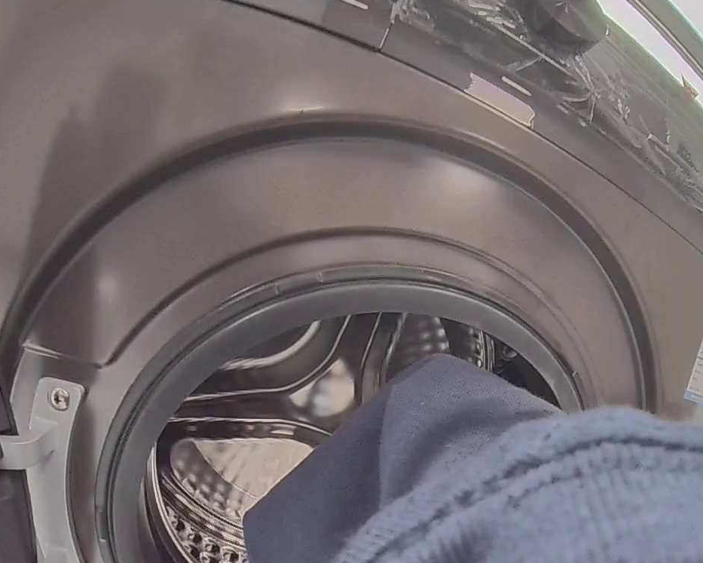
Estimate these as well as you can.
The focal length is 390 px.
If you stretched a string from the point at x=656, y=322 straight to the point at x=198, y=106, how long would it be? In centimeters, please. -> 31.8 cm
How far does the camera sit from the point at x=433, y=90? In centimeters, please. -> 19.2 cm
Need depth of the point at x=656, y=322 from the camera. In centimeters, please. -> 23.2 cm
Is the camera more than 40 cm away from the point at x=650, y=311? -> No
